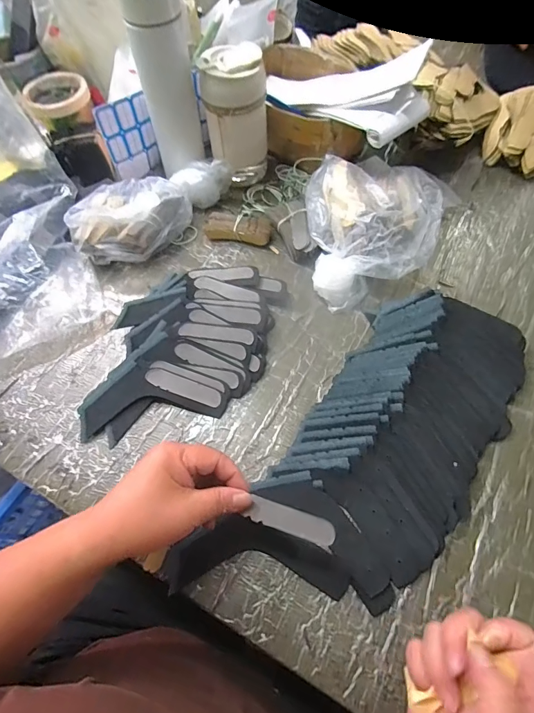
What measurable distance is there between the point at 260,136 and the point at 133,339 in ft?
1.07

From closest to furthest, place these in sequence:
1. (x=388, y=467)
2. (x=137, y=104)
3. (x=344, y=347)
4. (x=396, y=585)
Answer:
(x=396, y=585) → (x=388, y=467) → (x=344, y=347) → (x=137, y=104)

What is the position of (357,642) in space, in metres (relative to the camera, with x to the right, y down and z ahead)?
(0.073, 0.231, 0.313)

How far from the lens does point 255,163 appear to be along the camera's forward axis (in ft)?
1.83

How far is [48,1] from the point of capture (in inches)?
21.04

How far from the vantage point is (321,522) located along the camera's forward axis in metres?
0.31

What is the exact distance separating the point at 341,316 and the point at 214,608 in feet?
1.06

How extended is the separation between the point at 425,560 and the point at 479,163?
549 mm

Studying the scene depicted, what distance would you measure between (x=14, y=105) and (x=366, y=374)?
0.58 m

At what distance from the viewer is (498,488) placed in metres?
0.36

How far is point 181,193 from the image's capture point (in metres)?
0.52

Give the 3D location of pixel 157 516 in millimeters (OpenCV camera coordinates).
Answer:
(-78, 114, 277)

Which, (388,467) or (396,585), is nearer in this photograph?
(396,585)

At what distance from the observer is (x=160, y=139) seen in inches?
20.49

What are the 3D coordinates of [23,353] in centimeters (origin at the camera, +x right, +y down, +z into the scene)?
(-28.6, -0.4, 45.5)

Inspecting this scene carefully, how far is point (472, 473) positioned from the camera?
36.2 cm

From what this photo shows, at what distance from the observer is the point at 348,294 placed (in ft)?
1.53

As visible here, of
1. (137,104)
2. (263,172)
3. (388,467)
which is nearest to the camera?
(388,467)

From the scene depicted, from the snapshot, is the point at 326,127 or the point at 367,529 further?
the point at 326,127

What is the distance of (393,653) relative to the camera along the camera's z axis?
30.8 centimetres

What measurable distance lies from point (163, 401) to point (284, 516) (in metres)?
0.18

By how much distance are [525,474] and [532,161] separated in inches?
17.03

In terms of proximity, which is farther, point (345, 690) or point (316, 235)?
point (316, 235)
